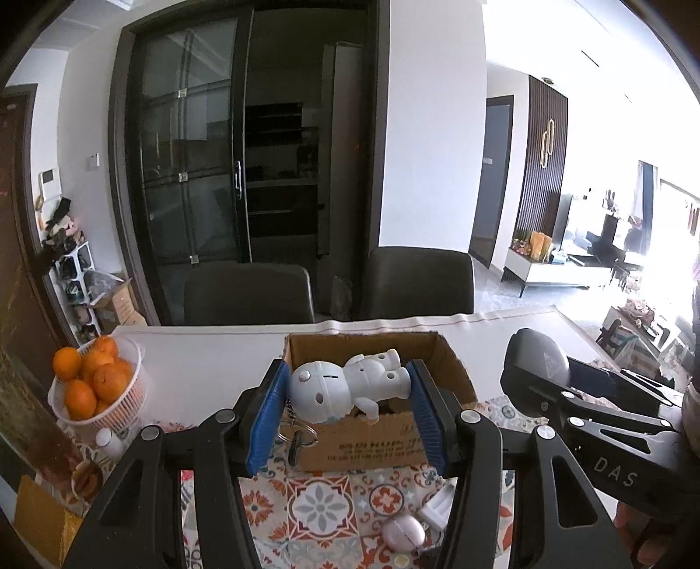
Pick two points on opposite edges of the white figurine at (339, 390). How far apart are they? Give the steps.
Physical size ~ 4.9 cm
Edge pixels: (289, 399), (410, 379)
Size in the image = sqrt((410 - 289)**2 + (399 - 379)**2) = 123 px
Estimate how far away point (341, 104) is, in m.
1.239
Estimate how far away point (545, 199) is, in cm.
220.9
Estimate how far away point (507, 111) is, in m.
2.165
